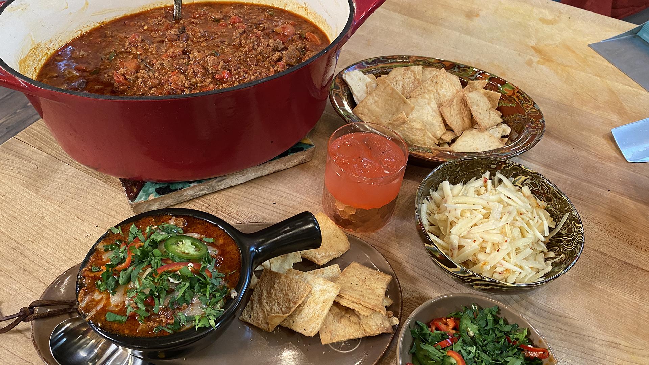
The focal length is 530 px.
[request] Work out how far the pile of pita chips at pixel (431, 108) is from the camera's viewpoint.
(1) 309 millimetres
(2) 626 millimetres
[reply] (2)
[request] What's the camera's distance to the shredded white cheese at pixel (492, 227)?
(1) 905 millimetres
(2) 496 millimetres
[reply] (2)
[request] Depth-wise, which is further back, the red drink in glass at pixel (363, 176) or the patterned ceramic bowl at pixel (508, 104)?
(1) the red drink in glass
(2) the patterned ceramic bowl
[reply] (2)
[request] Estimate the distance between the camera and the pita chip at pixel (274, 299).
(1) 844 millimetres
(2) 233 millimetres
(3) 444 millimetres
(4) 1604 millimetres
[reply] (3)
